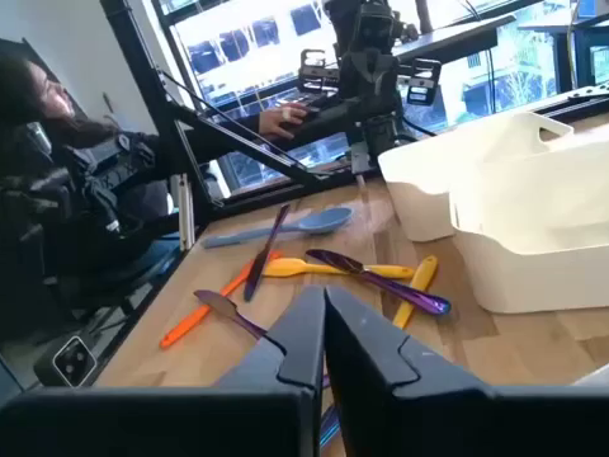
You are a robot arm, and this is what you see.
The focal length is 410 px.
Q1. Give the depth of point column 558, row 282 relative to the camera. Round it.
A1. around 12 in

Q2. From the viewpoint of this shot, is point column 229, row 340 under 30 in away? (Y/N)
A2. Y

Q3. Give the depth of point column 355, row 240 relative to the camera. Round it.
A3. around 21 in

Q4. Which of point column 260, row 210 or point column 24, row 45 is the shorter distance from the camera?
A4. point column 260, row 210

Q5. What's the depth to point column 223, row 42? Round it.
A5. around 137 in

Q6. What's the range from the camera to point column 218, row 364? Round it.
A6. around 15 in

